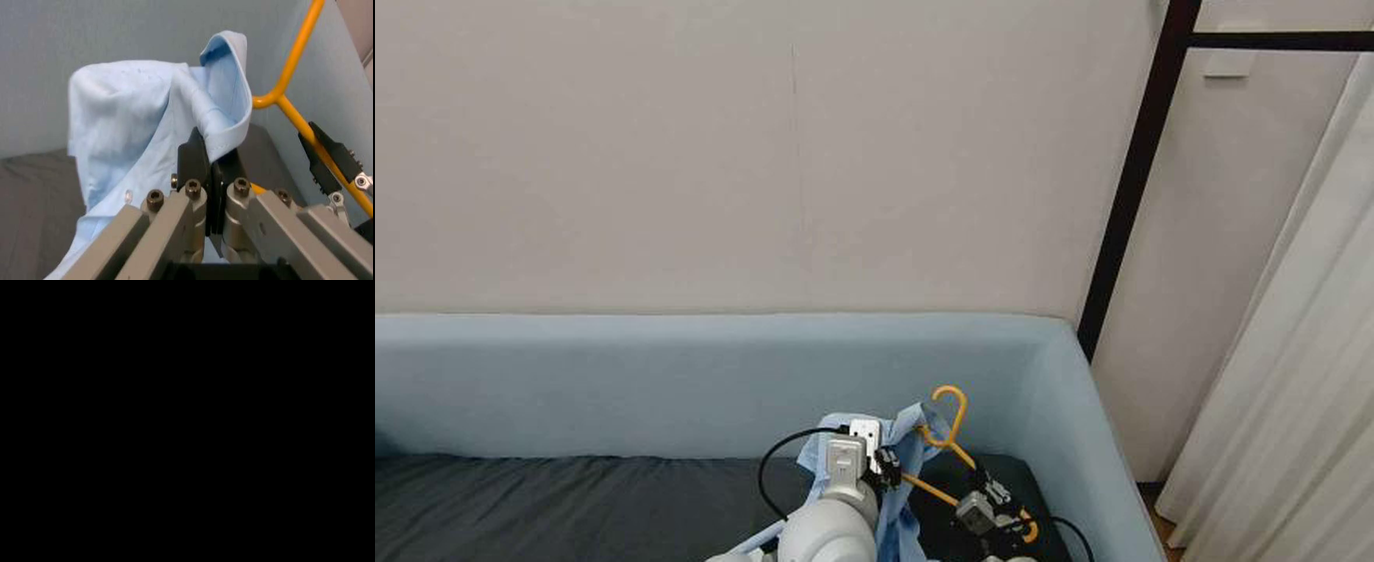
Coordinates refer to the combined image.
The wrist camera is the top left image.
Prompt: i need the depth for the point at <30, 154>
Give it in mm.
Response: 545 mm.

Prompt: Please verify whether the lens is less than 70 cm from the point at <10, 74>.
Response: Yes.

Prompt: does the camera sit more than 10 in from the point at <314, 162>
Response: No.

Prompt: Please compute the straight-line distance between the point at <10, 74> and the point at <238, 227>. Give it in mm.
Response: 561 mm.

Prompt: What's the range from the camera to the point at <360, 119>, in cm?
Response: 41 cm.

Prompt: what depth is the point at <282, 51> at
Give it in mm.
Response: 554 mm.

